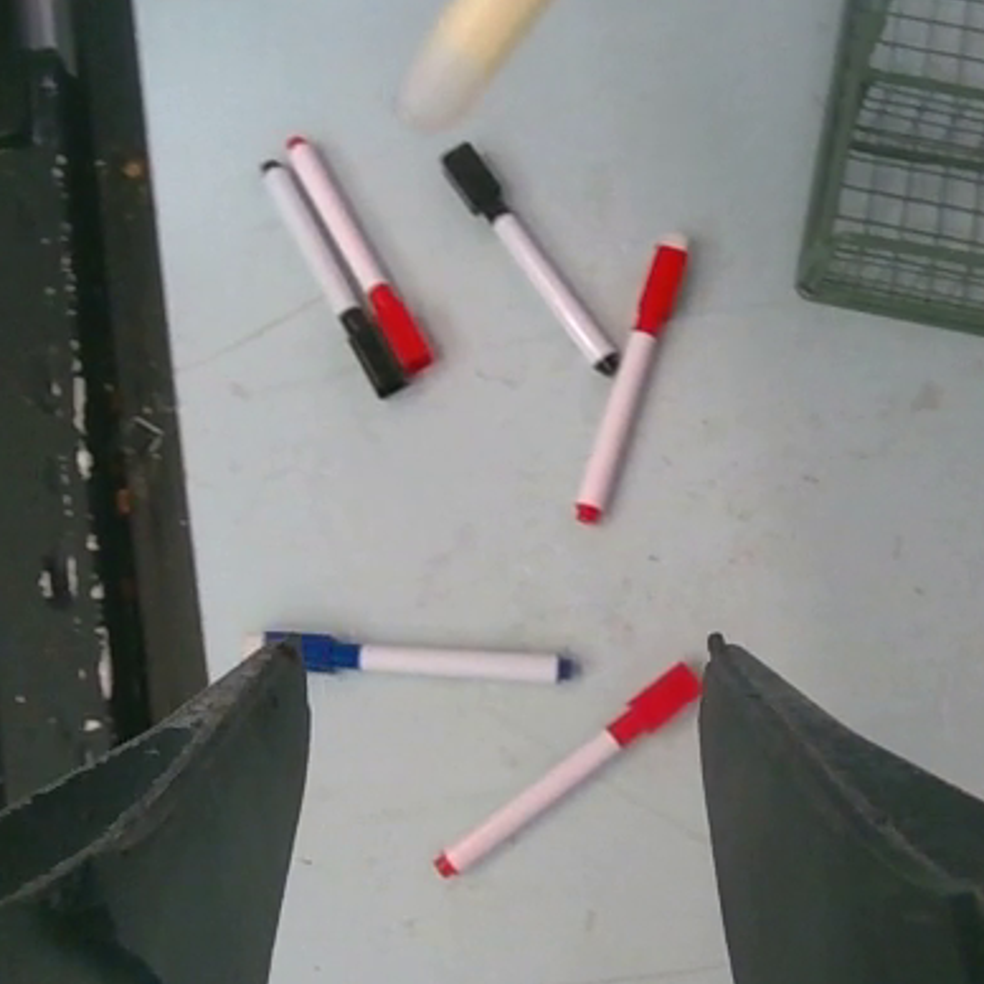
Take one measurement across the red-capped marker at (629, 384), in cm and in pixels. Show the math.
Actual size ≈ 11.0 cm
Edges: (583, 523), (679, 237)
Size in pixels = √((679 − 583)² + (523 − 237)²) = 302 px
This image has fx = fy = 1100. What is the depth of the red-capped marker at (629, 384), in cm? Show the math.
Depth = focal length × actual size / size in pixels = 1100 × 11.0 / 302 = 40.1 cm
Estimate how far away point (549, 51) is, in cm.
42.8
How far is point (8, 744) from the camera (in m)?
0.374
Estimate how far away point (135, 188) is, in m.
0.426
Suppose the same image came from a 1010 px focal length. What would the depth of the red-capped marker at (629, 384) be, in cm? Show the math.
Depth = focal length × actual size / size in pixels = 1010 × 11.0 / 302 = 36.8 cm
